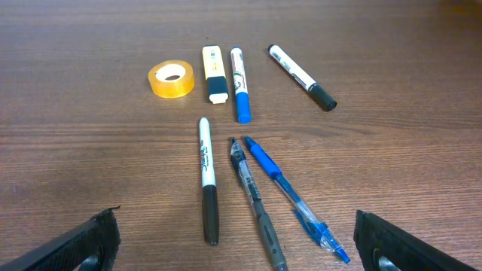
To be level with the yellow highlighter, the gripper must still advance 24cm.
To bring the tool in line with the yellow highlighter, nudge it left.
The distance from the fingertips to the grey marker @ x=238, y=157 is 15cm.
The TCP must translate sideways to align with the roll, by 9cm to the left.
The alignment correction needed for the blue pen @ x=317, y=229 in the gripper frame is 6cm to the right and 8cm down.
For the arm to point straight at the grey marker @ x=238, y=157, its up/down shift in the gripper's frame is 5cm down.
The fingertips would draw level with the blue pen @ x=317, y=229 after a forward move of 8cm.
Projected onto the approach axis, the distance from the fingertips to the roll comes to 24cm.
